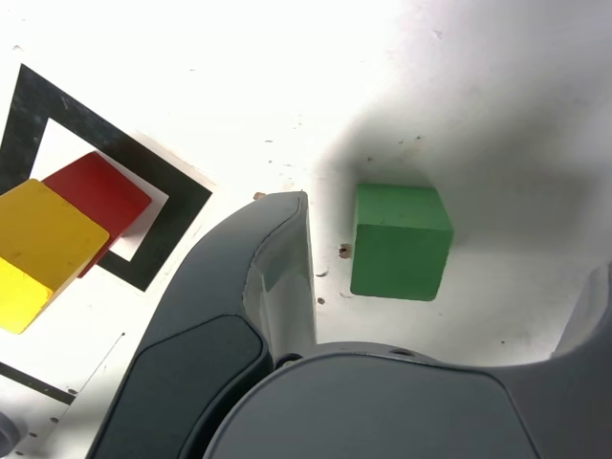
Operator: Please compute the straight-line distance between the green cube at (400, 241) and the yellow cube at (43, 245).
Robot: 14.5 cm
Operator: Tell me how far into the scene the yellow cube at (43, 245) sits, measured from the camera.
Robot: 14.8 cm
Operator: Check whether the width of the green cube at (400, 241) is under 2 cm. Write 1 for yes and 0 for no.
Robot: 0
